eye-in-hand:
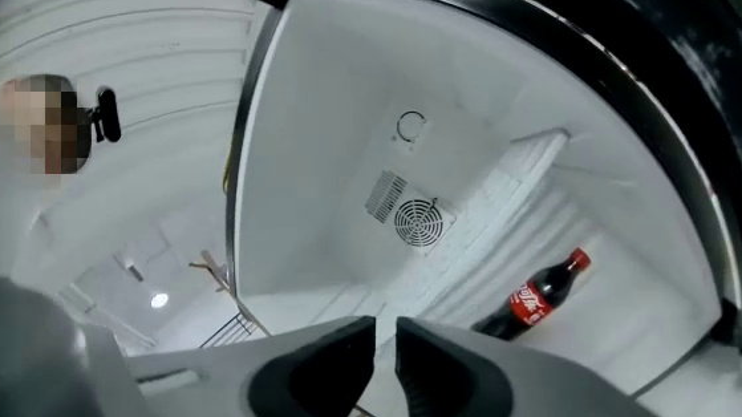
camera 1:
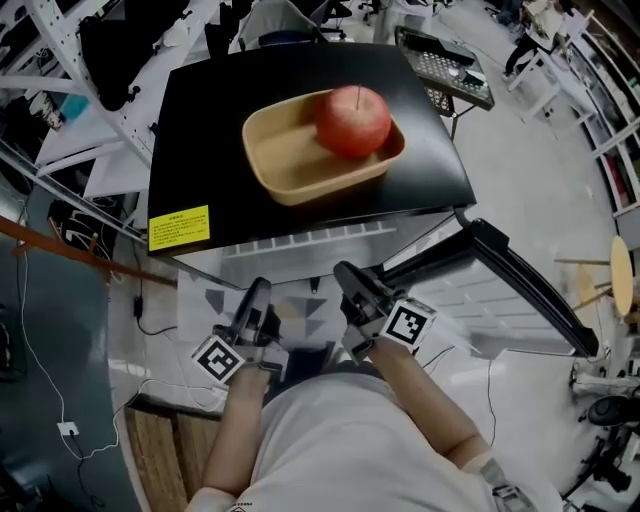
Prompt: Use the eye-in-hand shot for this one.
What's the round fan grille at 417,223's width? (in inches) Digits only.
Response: 3.4

